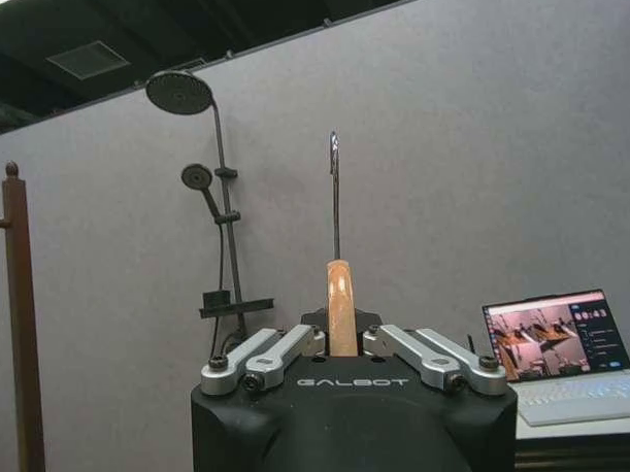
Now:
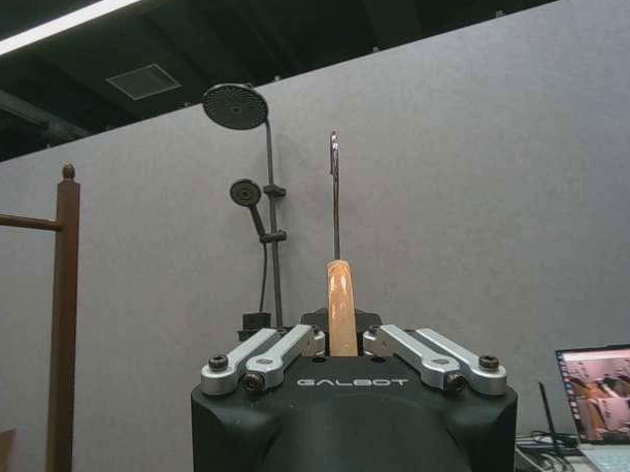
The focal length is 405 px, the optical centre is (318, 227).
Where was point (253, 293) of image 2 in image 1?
[211, 272]
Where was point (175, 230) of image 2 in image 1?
[131, 215]
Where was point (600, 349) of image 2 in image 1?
[519, 302]
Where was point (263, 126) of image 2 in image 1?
[211, 108]
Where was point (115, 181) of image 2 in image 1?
[66, 169]
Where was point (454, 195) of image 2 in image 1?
[395, 169]
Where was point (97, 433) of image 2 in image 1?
[69, 416]
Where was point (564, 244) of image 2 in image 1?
[493, 211]
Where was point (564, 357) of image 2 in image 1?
[489, 311]
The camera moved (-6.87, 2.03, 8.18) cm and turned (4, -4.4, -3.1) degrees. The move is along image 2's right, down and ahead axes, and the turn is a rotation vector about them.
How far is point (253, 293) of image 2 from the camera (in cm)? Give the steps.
In image 1: (211, 272)
Lens distortion: small
Without the rotation = (211, 272) rotated by (-4, 4.4, 3.1) degrees = (240, 295)
Parallax in x = 240 - 253 = -13 px
Pixels from centre = 240 - 318 = -78 px
Depth = (focal length * move right - pixels from centre * move ahead) / parallax = (405 * (-6.87) - (-78) * 8.18) / (-13) = (-2782.35 - (-638.04)) / (-13) = -2144.31 / (-13) = 164.9 cm
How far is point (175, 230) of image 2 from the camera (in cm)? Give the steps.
In image 1: (131, 215)
Lens distortion: small
Without the rotation = (131, 215) rotated by (-4, 4.4, 3.1) degrees = (168, 234)
Parallax in x = 168 - 175 = -7 px, too small to triangulate
Depth: about 183.8 cm
